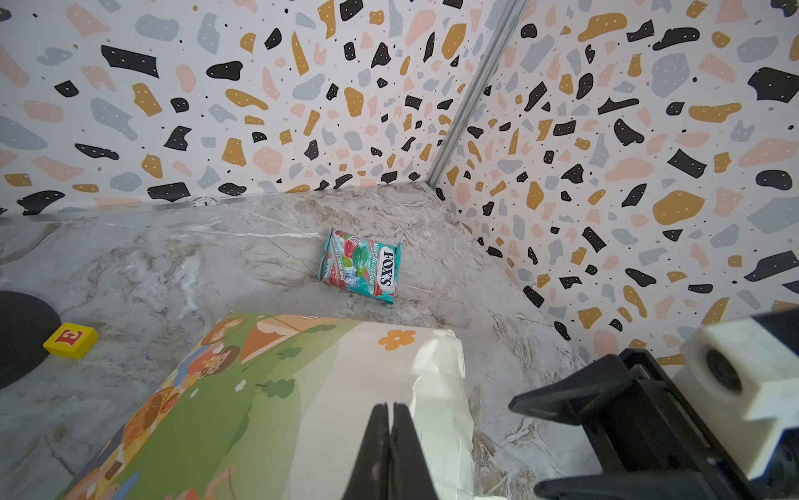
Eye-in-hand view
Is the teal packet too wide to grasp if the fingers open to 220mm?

no

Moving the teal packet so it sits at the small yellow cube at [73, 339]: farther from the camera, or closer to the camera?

closer

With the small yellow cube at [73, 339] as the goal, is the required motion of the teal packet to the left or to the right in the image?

left

